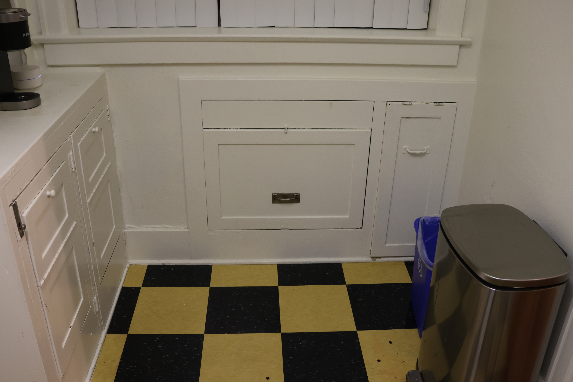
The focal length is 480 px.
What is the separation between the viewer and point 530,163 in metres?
1.69

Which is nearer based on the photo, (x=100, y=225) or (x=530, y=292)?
(x=530, y=292)

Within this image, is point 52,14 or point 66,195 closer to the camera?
point 66,195

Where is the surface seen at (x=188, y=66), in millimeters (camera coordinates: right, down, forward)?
(-422, -536, 2073)

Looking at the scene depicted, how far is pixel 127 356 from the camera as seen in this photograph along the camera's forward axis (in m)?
1.89

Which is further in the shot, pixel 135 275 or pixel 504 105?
pixel 135 275

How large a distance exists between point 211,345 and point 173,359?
0.16m

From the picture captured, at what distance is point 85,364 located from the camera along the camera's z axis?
1.76 meters

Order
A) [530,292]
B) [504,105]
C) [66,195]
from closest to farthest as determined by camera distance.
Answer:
[530,292], [66,195], [504,105]

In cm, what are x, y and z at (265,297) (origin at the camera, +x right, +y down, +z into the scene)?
(-10, 48, 222)

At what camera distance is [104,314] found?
201 cm

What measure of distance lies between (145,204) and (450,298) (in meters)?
1.49

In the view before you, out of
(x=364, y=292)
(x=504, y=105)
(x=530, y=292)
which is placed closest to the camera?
(x=530, y=292)

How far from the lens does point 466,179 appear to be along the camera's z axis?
2.26 m

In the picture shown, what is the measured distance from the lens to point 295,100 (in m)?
2.13

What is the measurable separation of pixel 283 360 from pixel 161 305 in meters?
0.63

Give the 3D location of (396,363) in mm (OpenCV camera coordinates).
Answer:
(425, 669, 1884)

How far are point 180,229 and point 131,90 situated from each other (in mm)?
714

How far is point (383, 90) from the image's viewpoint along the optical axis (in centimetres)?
213

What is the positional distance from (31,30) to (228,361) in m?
1.58

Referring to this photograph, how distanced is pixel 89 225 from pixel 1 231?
0.64 m

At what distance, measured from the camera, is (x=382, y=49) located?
2061 millimetres

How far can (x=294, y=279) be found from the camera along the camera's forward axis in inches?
92.4
